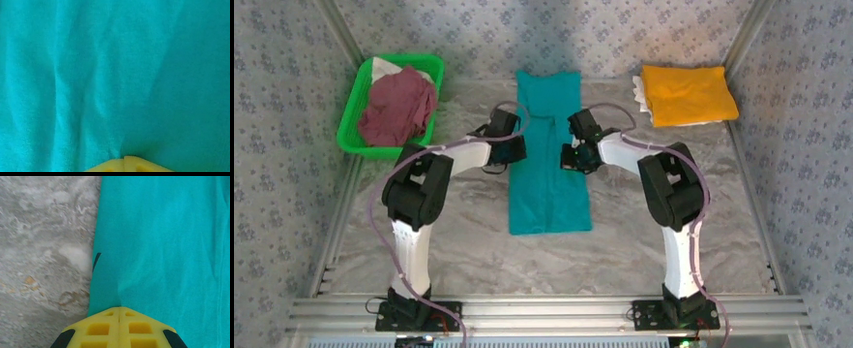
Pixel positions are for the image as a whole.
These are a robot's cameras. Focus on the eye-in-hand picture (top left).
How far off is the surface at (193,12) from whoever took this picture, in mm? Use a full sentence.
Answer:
In camera coordinates, the surface at (193,12) has a depth of 79 mm.
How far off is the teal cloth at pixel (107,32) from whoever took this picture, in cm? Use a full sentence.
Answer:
The estimated depth of the teal cloth at pixel (107,32) from the camera is 9.1 cm.
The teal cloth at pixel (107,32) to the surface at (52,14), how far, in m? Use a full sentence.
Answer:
In the real scene, the teal cloth at pixel (107,32) and the surface at (52,14) are separated by 0.026 m, point to point.
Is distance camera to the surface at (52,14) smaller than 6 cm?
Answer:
no
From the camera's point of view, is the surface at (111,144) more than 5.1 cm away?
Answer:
yes
